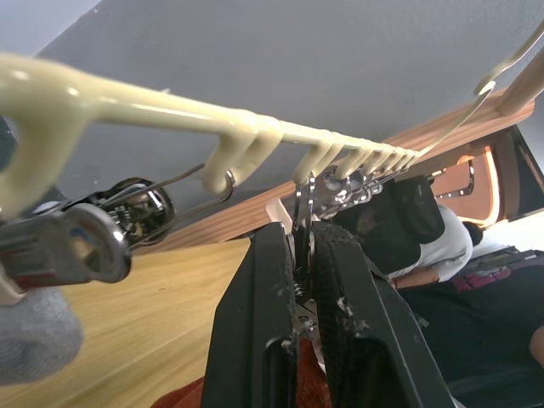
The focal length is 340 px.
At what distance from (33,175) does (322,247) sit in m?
0.07

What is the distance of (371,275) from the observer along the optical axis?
70mm

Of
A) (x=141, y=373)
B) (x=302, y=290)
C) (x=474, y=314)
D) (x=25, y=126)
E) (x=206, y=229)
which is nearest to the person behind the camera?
(x=25, y=126)

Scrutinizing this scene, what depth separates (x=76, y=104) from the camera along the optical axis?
0.213 feet

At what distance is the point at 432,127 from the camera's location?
409 millimetres

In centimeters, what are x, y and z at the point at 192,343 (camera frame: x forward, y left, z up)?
(37.4, 9.0, -16.1)

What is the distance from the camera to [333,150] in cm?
10.8

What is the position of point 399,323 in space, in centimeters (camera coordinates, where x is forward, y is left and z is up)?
(6.2, -2.4, -2.3)

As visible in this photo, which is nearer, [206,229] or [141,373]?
[141,373]

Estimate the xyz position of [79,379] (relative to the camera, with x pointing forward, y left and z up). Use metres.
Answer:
(0.252, 0.148, -0.137)

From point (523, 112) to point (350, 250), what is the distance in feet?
1.38

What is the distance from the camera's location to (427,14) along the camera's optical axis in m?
0.64

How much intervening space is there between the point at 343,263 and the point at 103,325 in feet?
0.94

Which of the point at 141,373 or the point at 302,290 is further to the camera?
the point at 141,373

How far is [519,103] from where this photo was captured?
357mm

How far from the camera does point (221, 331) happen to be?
61 millimetres

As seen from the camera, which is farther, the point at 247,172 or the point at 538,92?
the point at 538,92

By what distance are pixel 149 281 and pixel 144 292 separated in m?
0.01

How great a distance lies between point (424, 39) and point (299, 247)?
28.36 inches

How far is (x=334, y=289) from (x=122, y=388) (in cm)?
29.2

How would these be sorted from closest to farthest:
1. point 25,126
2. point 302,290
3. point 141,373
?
point 25,126 < point 302,290 < point 141,373

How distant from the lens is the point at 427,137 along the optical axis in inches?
16.18

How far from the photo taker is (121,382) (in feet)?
0.92
